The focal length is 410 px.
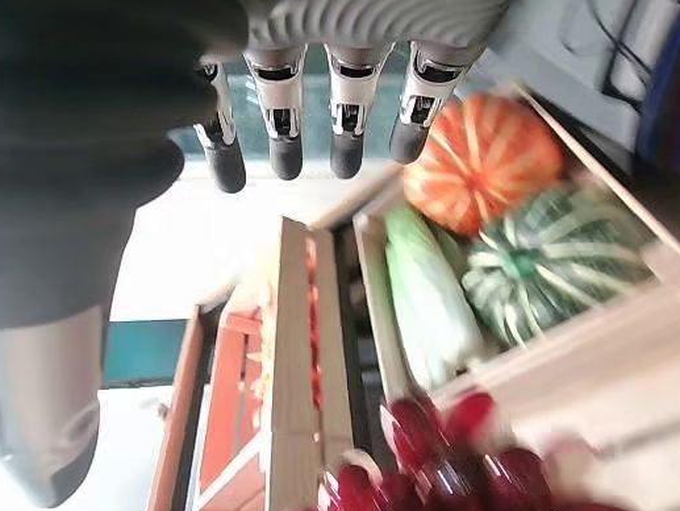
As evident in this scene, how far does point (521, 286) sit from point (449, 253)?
0.495 feet

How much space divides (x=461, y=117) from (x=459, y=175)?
82 mm

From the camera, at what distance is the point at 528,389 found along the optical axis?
0.51 m

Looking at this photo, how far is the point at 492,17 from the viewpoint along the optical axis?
8.6cm

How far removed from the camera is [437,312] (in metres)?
0.58

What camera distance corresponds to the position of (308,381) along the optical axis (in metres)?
0.58

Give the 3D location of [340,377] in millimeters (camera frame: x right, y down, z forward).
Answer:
(1, 184, 613)

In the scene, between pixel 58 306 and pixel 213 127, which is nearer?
pixel 58 306

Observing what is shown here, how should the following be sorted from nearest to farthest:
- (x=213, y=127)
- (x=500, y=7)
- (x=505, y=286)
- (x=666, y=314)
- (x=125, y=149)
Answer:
(x=125, y=149) < (x=500, y=7) < (x=213, y=127) < (x=666, y=314) < (x=505, y=286)

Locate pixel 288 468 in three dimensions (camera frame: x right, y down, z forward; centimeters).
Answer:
(-6.0, 25.2, 47.6)

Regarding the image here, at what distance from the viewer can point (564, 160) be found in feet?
2.00

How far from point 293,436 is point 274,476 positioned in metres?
0.06

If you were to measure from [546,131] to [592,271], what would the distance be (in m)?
0.23

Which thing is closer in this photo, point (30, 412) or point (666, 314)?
point (30, 412)

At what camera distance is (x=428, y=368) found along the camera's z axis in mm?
575

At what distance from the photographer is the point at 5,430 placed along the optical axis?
65mm

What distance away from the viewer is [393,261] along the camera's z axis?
27.76 inches

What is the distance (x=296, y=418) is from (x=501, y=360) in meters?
0.27

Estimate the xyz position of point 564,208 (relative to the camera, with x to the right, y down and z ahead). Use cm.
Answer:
(27.6, -5.6, 53.4)

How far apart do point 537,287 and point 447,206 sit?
202 millimetres

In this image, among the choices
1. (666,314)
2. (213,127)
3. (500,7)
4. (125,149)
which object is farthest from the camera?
(666,314)

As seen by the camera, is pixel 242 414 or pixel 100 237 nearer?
pixel 100 237

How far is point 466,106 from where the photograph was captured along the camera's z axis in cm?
63.6
